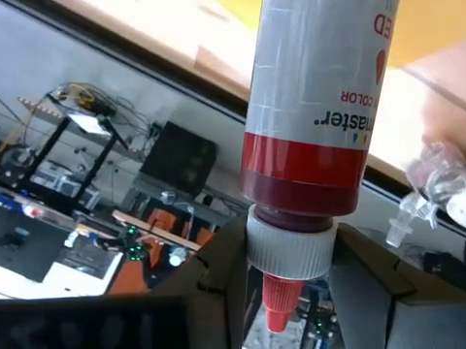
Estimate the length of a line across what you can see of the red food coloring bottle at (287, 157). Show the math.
Real size ≈ 3.1 cm
Opposite edges: (244, 151), (363, 170)
Size in the image = √((363 - 244)² + (170 - 151)²) = 121 px
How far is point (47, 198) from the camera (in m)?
2.580
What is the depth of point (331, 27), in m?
0.065
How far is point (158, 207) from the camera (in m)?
2.869
